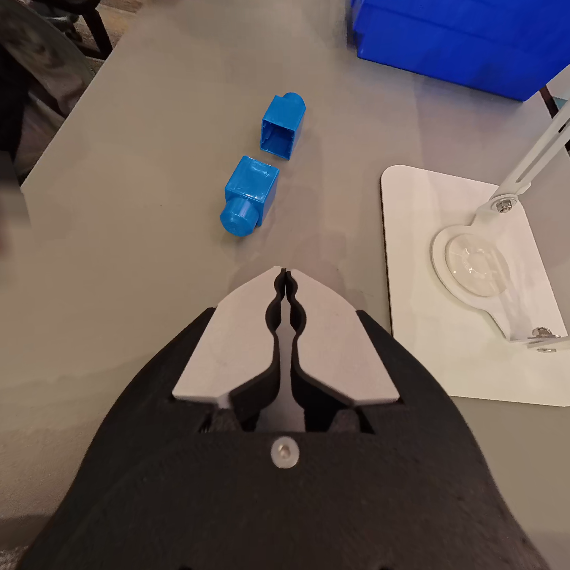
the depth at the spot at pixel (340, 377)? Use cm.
7.0
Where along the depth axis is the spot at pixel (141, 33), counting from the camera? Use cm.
27.3
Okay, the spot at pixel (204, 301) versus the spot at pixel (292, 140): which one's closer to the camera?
spot at pixel (204, 301)
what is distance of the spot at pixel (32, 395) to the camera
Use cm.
14.0
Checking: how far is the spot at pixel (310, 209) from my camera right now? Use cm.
22.3
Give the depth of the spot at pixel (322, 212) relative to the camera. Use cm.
22.4
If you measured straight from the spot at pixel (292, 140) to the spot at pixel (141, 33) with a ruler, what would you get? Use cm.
23.6
